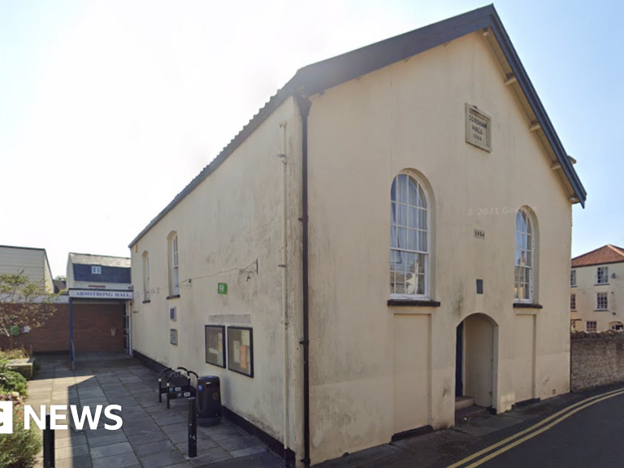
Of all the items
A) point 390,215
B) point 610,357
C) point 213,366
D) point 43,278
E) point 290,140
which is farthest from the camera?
point 43,278

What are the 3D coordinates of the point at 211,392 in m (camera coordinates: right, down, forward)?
(-2.13, 3.36, 7.76)

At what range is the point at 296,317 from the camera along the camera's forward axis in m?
5.97

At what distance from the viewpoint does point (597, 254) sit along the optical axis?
32.6 m

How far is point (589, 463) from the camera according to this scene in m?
6.69

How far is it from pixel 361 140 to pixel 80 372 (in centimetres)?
1388

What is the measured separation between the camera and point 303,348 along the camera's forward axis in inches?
235

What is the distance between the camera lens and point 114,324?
21.2m

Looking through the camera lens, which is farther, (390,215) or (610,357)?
(610,357)

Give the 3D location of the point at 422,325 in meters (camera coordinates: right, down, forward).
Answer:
(2.27, 1.90, 7.80)

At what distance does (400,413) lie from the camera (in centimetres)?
733

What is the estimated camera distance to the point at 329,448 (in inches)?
240

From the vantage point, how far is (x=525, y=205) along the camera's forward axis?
11.0m

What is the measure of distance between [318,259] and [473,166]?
535cm

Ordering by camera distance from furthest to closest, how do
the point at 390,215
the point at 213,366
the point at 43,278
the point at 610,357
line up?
1. the point at 43,278
2. the point at 610,357
3. the point at 213,366
4. the point at 390,215

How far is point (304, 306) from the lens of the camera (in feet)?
19.7

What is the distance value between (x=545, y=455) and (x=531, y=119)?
884 centimetres

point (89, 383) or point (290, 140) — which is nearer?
point (290, 140)

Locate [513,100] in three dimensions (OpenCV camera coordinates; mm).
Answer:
(5771, -3834, 10908)

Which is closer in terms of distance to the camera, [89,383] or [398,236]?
[398,236]

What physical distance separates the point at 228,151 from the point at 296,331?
4.47 m

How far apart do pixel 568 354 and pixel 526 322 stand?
2.79 metres

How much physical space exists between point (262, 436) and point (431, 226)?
548cm
